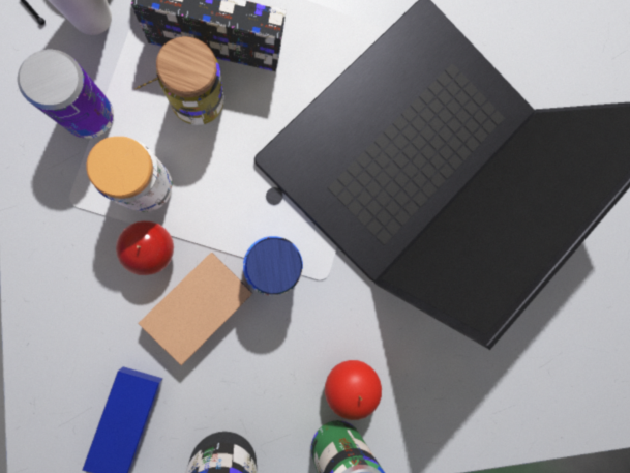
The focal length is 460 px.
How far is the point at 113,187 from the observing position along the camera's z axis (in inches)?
19.20

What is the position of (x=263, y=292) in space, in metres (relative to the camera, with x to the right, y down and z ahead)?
(-0.060, 0.064, 0.534)

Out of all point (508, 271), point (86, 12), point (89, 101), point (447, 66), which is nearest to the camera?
point (508, 271)

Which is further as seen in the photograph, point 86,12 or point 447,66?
point 447,66

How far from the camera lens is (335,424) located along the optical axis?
2.003ft

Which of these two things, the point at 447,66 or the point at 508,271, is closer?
the point at 508,271

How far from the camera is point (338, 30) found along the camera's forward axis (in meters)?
0.665

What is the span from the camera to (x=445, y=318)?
1.639 feet

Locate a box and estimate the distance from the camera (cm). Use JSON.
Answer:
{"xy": [211, 23], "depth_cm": 54.3}

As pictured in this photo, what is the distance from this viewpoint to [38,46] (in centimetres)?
60.8

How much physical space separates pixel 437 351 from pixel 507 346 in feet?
0.352

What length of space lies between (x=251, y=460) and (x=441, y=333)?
0.999 feet

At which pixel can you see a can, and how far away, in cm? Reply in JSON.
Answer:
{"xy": [65, 93], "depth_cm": 49.0}

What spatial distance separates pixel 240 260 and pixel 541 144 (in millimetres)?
430

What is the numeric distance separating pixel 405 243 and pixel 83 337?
17.41 inches

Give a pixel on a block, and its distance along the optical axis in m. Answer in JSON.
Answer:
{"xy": [122, 424], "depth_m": 0.569}

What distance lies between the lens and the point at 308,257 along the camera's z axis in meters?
0.639

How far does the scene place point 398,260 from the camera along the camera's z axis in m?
0.634

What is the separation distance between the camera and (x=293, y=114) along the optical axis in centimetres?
64.8

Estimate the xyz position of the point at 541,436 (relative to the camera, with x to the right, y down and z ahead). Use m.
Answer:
(0.328, 0.289, 0.673)
